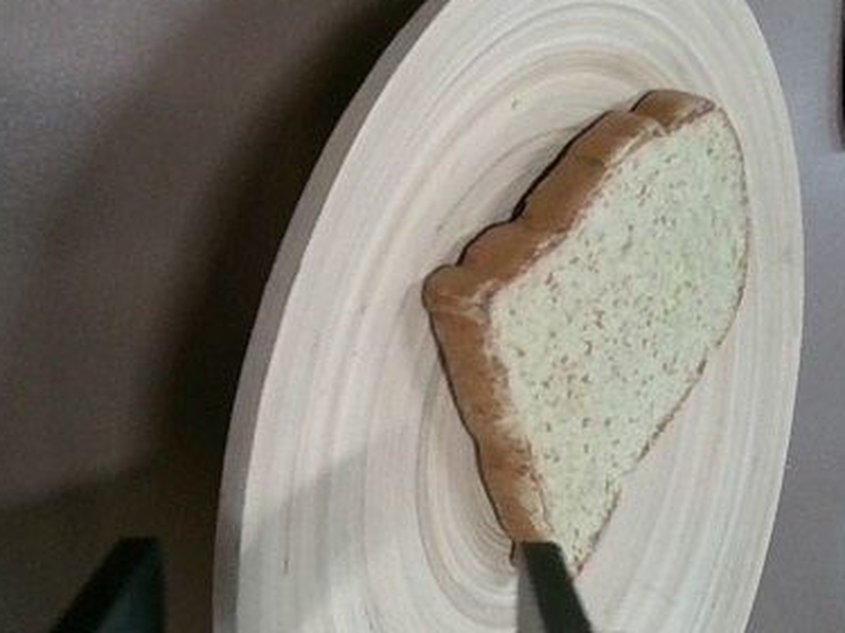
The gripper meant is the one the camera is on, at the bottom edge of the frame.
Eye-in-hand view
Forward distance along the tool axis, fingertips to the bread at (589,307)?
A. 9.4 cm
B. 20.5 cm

A

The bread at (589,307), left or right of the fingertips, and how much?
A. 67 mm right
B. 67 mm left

A

